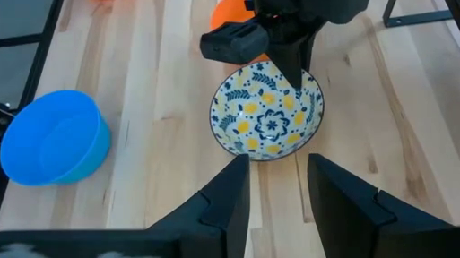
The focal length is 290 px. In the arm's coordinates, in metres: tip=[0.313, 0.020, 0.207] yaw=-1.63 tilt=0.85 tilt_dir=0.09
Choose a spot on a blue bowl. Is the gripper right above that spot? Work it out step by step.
Blue bowl: at (53, 138)
Spot straight below the gripper: (303, 233)
Offset right in the image ≈ -0.315 m
Offset up in the image ≈ 0.119 m
Image right, in the arm's axes = (cos(yaw), sin(yaw)) = (cos(-1.63), sin(-1.63)) = (-0.059, -0.998)
Image up, in the arm's axes = (-sin(yaw), cos(yaw)) = (0.998, -0.059)
Move = offset right · image right + offset up · image up = -0.315 · (-0.059, -0.998) + 0.119 · (0.998, -0.059) = (0.137, 0.307) m
New position = tip + move = (0.313, 0.020) + (0.137, 0.307) = (0.450, 0.327) m
Length of the move = √(0.137² + 0.307²) = 0.336 m
Lined up (within 0.02 m)? 0.336 ≥ 0.02, so no
